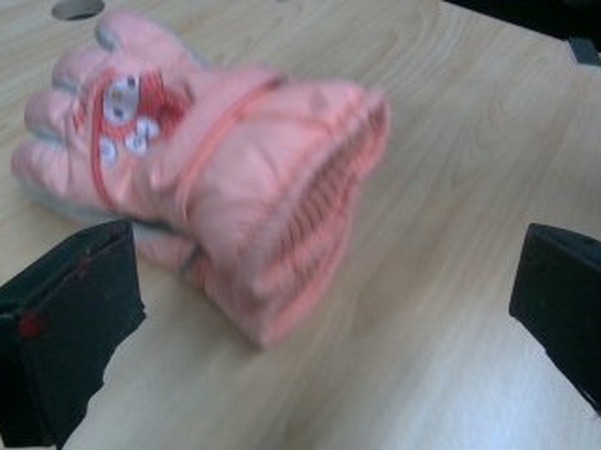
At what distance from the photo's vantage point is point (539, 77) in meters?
0.36

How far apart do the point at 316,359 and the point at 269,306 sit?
1.73 inches

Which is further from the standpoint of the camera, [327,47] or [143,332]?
[327,47]

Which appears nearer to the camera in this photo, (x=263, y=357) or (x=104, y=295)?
(x=104, y=295)

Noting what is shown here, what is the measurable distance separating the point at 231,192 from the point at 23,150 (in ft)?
0.44

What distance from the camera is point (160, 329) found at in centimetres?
20.3

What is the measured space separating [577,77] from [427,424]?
33.5 cm

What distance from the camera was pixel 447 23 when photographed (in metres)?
0.41

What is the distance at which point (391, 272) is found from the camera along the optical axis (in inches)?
9.06

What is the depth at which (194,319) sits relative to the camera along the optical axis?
0.21m

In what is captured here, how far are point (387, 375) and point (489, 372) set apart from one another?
0.05 metres

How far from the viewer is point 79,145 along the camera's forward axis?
18.3cm

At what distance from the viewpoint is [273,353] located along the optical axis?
0.20 meters

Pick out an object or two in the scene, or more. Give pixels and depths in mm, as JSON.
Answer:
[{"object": "glove", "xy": [209, 177], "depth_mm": 149}]

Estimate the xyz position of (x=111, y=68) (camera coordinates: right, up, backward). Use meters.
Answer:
(-0.086, 0.071, -0.181)

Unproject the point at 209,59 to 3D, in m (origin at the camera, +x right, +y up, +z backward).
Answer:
(-0.079, 0.143, -0.348)

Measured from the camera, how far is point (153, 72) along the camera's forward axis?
178 mm

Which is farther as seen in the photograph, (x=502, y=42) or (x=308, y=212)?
(x=502, y=42)
